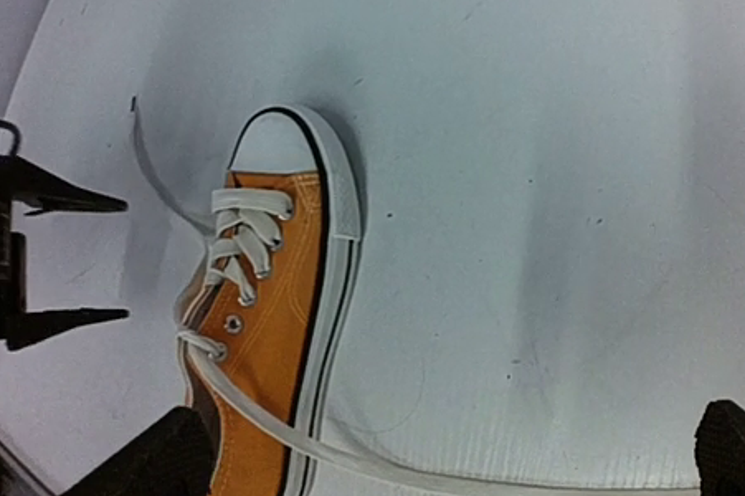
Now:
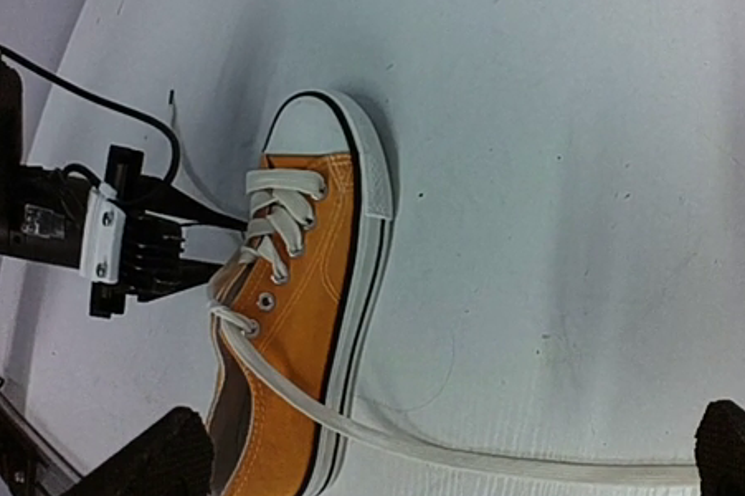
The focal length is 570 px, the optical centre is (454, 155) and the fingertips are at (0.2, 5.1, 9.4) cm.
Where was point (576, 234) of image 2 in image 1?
[547, 259]
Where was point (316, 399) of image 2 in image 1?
[285, 422]
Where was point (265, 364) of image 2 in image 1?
[233, 388]
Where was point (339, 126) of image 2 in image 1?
[306, 144]
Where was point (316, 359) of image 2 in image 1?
[285, 382]
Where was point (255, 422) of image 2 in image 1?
[224, 446]
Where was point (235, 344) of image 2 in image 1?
[202, 368]
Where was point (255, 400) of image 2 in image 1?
[224, 424]
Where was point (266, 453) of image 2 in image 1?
[237, 477]
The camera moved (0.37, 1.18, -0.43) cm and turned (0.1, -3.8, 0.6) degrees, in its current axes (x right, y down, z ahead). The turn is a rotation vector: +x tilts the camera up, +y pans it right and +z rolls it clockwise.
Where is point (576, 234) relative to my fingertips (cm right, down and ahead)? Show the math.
In image 1: (547, 259)
Lens distortion: small
Without the rotation = (547, 259) rotated by (-0.1, 3.8, -0.6) degrees = (587, 260)
Parallax in y = 260 - 234 = 26 px
Pixels from centre = 260 - 155 = 105 px
Depth = (focal length · move down - pixels from centre · move ahead) / parallax = (570 · 1.18 - 105 · (-0.43)) / 26 = (672.6 - (-45.15)) / 26 = 717.75 / 26 = 27.6 cm
Right of the camera ≈ 6.1 cm
Down from the camera ≈ 4.0 cm
From the fingertips = (right, down, depth) - fingertips = (6.1, 4.0, 27.6) - (0.2, 5.1, 9.4) = (5.9, -1.1, 18.2) cm
Between the fingers? no
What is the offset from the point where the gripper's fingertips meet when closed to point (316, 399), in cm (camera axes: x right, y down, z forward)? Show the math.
In image 1: (285, 422)
Lens distortion: too large to triangulate
Depth by eye ≈ 27.3 cm
Right of the camera ≈ -7.2 cm
Down from the camera ≈ 12.7 cm
From the fingertips = (right, down, depth) - fingertips = (-7.2, 12.7, 27.3) - (0.2, 5.1, 9.4) = (-7.4, 7.6, 17.9) cm
Between the fingers? no
